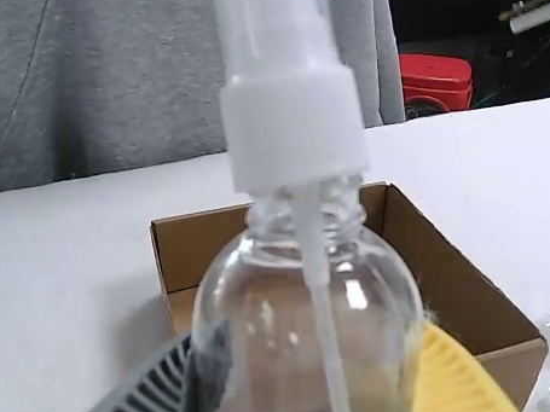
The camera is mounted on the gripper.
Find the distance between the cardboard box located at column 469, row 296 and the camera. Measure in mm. 278mm
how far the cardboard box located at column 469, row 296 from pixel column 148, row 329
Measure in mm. 180mm
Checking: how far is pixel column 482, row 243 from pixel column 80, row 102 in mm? 332mm
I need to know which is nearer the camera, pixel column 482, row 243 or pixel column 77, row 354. pixel column 77, row 354
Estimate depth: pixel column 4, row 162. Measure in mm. 462mm
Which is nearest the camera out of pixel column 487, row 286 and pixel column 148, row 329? pixel column 487, row 286
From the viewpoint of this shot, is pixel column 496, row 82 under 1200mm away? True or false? false
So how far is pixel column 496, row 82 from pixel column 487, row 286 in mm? 1741mm
